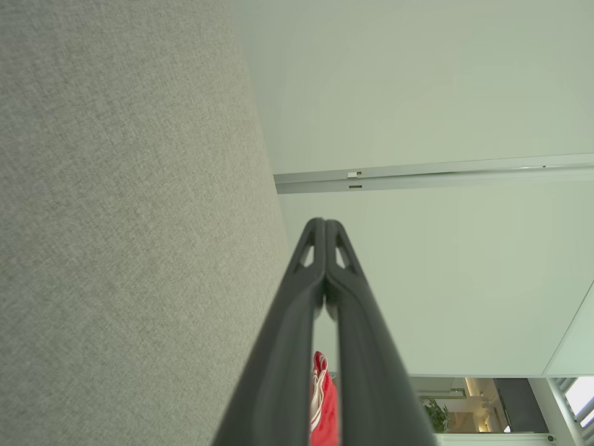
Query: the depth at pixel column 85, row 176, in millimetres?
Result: ~145 millimetres
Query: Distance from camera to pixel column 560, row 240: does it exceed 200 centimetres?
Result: no
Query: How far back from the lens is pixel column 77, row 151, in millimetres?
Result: ~141 millimetres
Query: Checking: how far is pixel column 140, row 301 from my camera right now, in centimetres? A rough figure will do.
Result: ~18 centimetres
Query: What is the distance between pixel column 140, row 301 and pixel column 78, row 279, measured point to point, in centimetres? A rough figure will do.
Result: ~4 centimetres
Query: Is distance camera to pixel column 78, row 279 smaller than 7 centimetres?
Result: no
